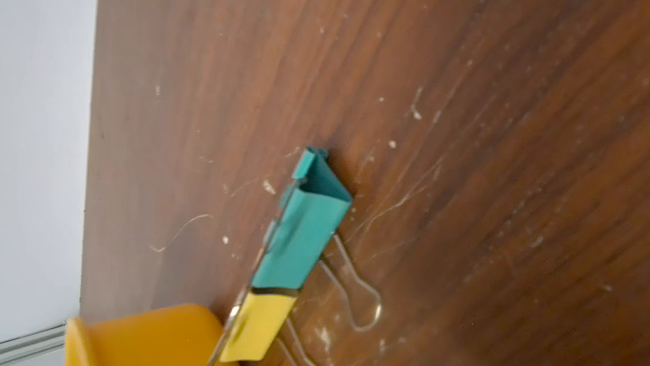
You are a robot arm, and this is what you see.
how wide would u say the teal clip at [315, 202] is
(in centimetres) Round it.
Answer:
2
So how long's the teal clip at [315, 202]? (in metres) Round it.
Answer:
0.05
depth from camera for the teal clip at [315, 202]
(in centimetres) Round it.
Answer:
13
